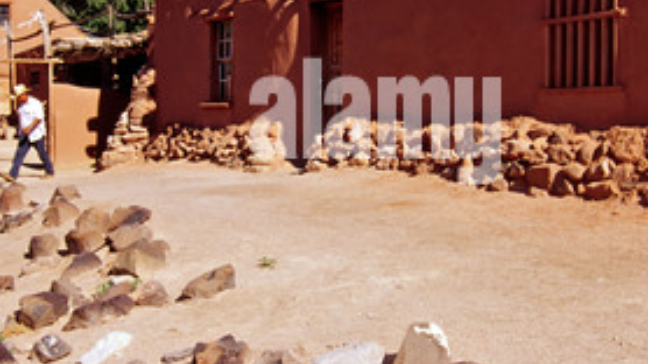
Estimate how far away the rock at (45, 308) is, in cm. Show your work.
Opposite edges: (14, 317), (68, 303)
Physical size ≈ 35.5 cm
Apparent size = √((68 − 14)² + (317 − 303)²) = 56 px
Focal length ≈ 820 px
Distance from the camera = focal length × physical size / apparent size = 820 × 35.5 / 56 = 519.8 cm
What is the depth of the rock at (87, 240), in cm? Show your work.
Opposite edges: (65, 242), (104, 242)
Physical size ≈ 32.4 cm
Apparent size = 104 − 65 = 39 px
Distance from the camera = focal length × physical size / apparent size = 820 × 32.4 / 39 = 681.2 cm
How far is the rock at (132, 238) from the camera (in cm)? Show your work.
Opposite edges: (108, 244), (149, 227)
Physical size ≈ 35.4 cm
Apparent size = √((149 − 108)² + (244 − 227)²) = 44 px
Distance from the camera = focal length × physical size / apparent size = 820 × 35.4 / 44 = 659.7 cm
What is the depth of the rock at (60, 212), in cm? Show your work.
Opposite edges: (41, 222), (79, 207)
Physical size ≈ 38.1 cm
Apparent size = √((79 − 41)² + (222 − 207)²) = 41 px
Distance from the camera = focal length × physical size / apparent size = 820 × 38.1 / 41 = 762.0 cm
